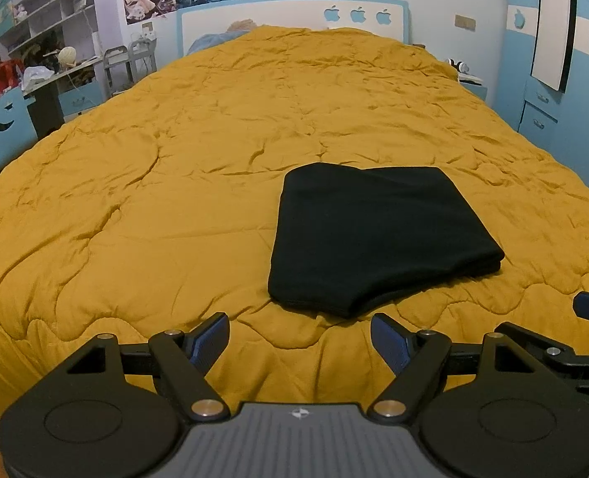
point x=312, y=159 to the yellow quilt at pixel x=173, y=183 straight line - 9.4 inches
point x=253, y=49 / the black pants at pixel x=377, y=233 distance - 53.8 inches
depth order the yellow quilt at pixel x=173, y=183 vs point x=501, y=36 - farther - point x=501, y=36
depth reading for the black pants at pixel x=377, y=233 - 12.4 inches
point x=408, y=174 distance from viewpoint - 16.2 inches
